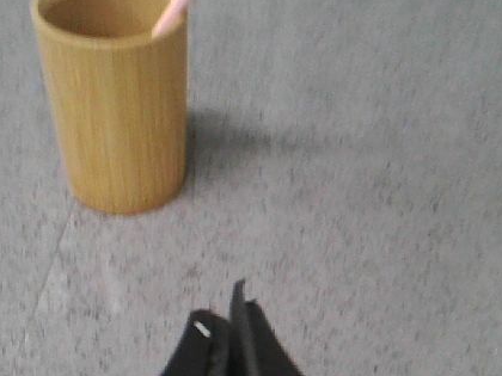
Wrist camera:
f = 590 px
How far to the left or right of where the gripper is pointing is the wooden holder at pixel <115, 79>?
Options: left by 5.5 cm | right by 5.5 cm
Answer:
left by 5.5 cm
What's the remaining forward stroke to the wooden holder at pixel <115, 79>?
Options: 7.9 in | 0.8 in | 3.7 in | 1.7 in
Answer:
7.9 in
